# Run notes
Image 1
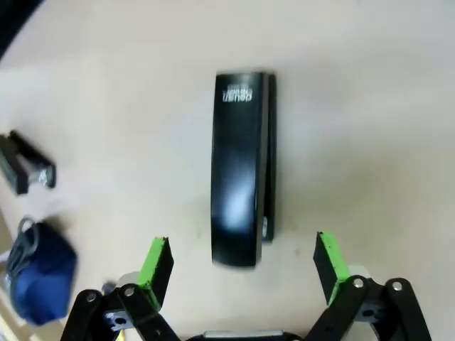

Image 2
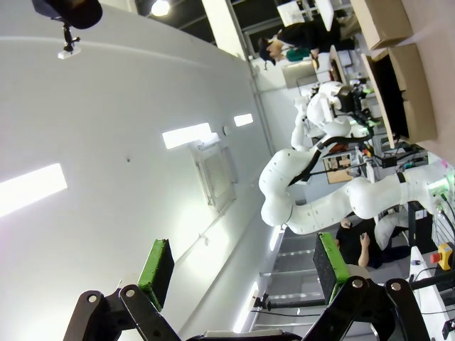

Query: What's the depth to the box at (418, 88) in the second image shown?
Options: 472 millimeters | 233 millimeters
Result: 472 millimeters
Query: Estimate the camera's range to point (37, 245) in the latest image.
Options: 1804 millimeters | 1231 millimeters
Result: 1231 millimeters
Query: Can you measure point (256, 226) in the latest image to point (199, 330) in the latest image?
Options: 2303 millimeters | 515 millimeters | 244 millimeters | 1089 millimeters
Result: 2303 millimeters
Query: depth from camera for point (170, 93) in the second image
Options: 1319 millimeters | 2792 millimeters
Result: 2792 millimeters
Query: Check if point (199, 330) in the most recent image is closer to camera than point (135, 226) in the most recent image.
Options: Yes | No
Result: No
